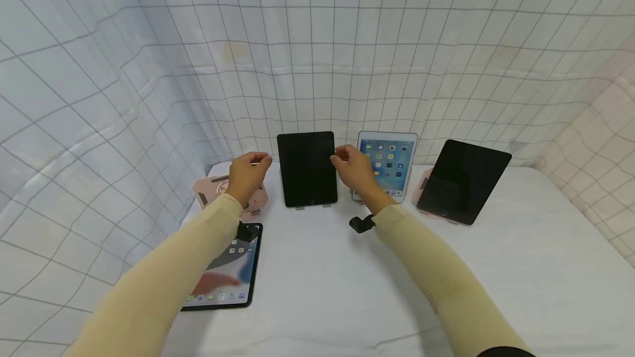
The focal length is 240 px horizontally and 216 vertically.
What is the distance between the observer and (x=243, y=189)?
42.9 cm

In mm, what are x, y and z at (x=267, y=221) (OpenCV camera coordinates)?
(-146, 115, 575)

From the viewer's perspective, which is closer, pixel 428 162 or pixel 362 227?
pixel 362 227

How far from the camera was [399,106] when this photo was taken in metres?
0.60

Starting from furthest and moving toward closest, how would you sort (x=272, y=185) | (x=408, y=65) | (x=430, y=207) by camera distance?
(x=430, y=207), (x=272, y=185), (x=408, y=65)

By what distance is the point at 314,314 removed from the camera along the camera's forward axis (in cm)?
43.6

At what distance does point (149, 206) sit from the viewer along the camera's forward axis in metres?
0.45

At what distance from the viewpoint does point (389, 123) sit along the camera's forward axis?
2.105 ft

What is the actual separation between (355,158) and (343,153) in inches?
2.38

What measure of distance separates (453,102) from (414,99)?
10.3 centimetres

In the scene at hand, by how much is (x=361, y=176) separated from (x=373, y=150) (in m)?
0.12

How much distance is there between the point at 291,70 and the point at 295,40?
6.5 cm

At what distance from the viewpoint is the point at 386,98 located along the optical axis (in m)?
0.59

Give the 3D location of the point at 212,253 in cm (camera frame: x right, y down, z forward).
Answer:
(-17.0, 12.2, 35.1)

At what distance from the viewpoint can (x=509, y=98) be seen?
0.58 metres

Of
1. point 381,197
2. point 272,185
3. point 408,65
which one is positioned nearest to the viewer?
point 381,197

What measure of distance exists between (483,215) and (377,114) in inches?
14.90

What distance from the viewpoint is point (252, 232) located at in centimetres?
44.8

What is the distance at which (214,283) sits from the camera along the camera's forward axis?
1.506ft

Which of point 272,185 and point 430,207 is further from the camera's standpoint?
point 430,207

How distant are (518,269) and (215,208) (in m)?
0.62

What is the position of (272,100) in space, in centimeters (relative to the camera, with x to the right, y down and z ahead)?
(-13.6, -21.3, 58.2)

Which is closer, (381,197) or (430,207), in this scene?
(381,197)
